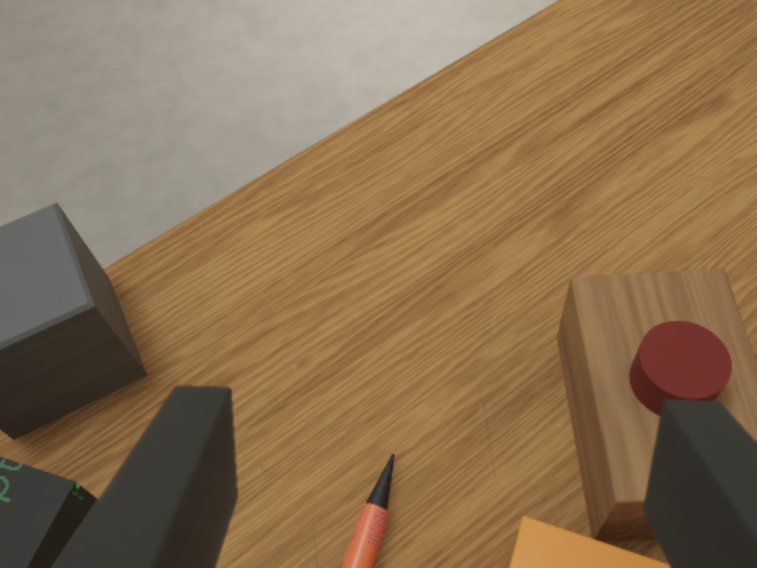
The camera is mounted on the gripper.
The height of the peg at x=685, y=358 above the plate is 1.6 centimetres.
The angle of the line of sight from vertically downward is 34 degrees.
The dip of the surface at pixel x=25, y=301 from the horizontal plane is 0 degrees.
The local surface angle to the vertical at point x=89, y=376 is 0 degrees.
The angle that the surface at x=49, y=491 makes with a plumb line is 90 degrees.
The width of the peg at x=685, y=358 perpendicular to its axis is 2.7 centimetres.
